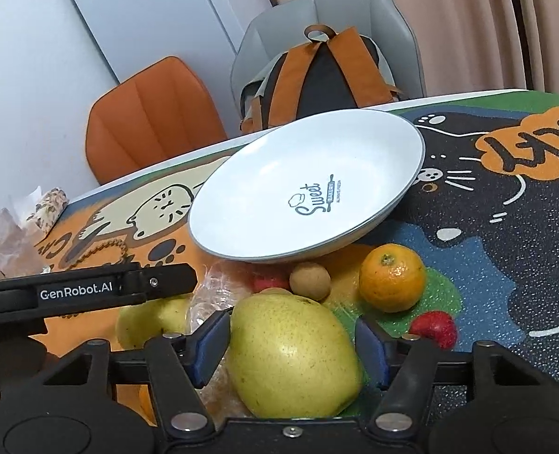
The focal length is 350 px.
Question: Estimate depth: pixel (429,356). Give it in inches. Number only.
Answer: 3.3

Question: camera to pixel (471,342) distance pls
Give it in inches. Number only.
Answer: 6.1

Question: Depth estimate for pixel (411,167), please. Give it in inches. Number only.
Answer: 9.1

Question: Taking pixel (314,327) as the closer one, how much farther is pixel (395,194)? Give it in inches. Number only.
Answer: 2.5

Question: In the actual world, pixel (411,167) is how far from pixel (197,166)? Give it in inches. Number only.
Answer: 13.4

